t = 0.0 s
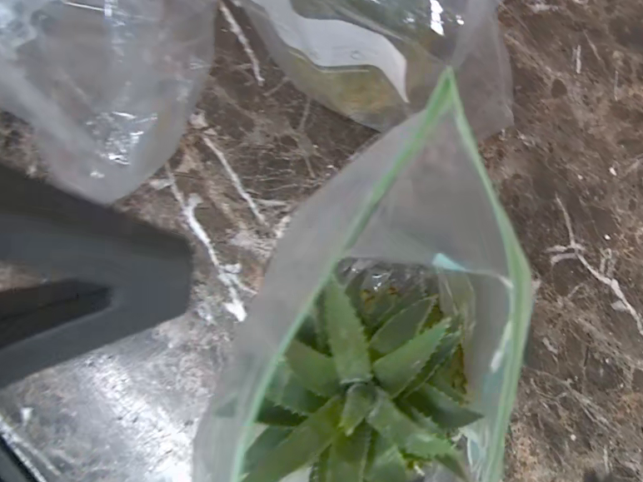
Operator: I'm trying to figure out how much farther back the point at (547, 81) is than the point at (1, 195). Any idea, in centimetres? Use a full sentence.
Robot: The difference in camera distance, the point at (547, 81) minus the point at (1, 195), is 33.3 centimeters.
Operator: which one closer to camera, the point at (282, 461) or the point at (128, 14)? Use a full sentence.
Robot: Of the point at (282, 461) and the point at (128, 14), the camera is closer to the point at (282, 461).
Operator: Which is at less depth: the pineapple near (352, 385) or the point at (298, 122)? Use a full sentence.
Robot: Depth-wise, of the pineapple near (352, 385) and the point at (298, 122), the nearer is the pineapple near (352, 385).
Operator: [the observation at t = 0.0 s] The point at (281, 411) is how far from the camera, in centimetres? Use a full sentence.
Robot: The distance between the lens and the point at (281, 411) is 25.2 centimeters.
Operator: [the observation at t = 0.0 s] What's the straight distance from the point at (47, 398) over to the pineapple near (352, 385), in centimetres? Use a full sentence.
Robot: The point at (47, 398) and the pineapple near (352, 385) sit about 32.2 centimeters from each other.
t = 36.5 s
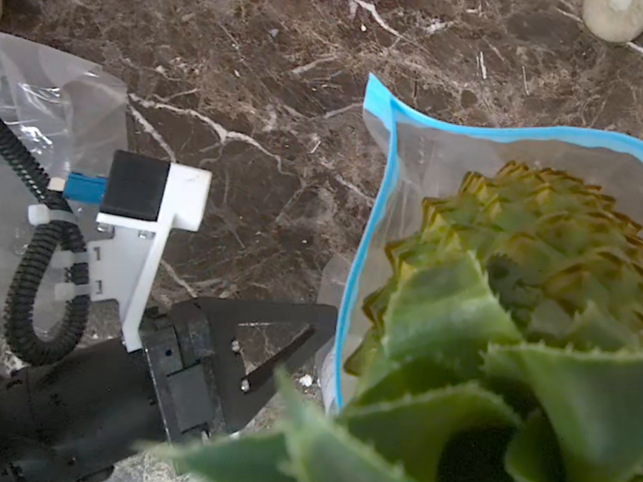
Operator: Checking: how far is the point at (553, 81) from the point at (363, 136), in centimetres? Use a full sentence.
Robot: The distance from the point at (553, 81) to the point at (363, 136) is 18.0 centimeters.
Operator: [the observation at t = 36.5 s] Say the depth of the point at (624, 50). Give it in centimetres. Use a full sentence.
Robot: The point at (624, 50) lies at roughly 46.0 centimeters from the camera.
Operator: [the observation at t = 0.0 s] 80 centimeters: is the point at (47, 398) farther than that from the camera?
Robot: no
